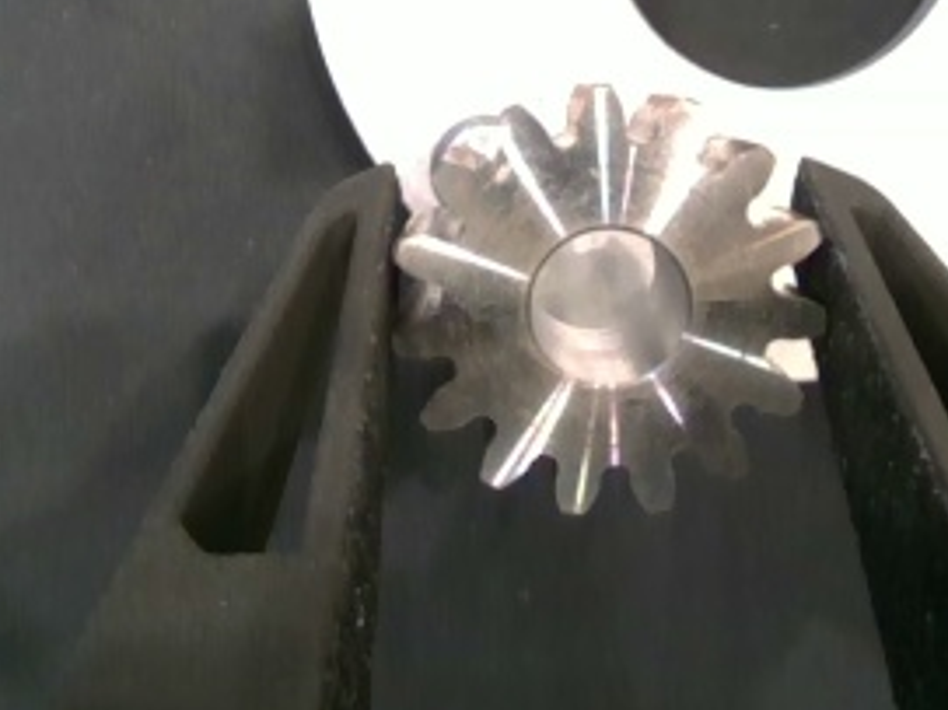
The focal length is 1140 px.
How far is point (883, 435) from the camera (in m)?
0.092
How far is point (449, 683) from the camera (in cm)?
18.6
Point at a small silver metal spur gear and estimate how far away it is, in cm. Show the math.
Position in the image: (603, 309)
Endpoints: (600, 85), (616, 466)
Span in pixels = sqrt((616 - 600)^2 + (466 - 85)^2) = 381 px
Actual span: about 3.6 cm
Distance from the camera = focal length * actual span / span in pixels = 1140 * 3.6 / 381 = 10.8 cm
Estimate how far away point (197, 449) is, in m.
0.083
